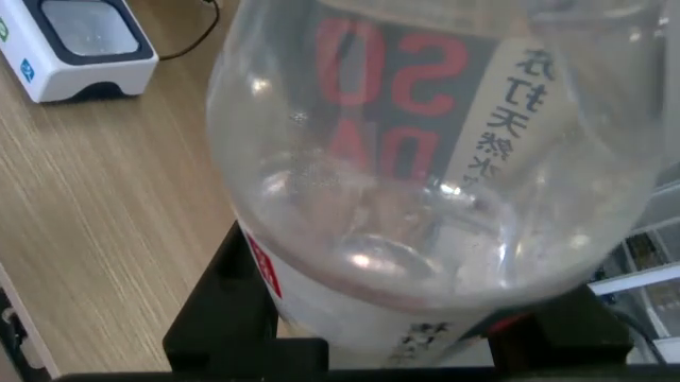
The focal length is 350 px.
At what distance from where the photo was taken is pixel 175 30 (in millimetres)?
531

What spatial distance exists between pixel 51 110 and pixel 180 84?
6.71 inches

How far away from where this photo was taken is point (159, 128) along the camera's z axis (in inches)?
17.04

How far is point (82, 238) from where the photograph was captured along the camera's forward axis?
32.1 centimetres

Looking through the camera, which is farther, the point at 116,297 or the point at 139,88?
the point at 139,88

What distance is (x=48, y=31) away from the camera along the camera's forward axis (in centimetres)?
32.2

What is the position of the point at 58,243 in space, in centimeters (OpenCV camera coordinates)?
(-25.0, 4.9, 30.6)

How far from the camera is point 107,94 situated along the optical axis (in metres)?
0.386

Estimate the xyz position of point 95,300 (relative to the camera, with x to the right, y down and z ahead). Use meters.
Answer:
(-0.219, 0.101, 0.308)

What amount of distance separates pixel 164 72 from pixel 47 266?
0.291 metres

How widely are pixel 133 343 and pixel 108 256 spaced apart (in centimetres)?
8.6

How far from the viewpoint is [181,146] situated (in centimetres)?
44.5

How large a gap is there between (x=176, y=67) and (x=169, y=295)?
326mm

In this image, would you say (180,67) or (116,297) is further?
(180,67)

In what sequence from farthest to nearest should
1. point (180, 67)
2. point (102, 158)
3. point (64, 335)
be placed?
point (180, 67)
point (102, 158)
point (64, 335)

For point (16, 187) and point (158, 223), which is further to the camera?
point (158, 223)

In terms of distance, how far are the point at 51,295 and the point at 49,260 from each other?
0.099 ft

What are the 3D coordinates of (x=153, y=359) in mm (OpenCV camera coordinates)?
(-175, 161, 324)

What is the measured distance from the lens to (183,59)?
0.513 meters

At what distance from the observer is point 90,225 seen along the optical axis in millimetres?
330

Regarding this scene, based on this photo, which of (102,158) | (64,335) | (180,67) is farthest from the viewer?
(180,67)

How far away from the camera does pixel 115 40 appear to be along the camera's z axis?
0.364 m
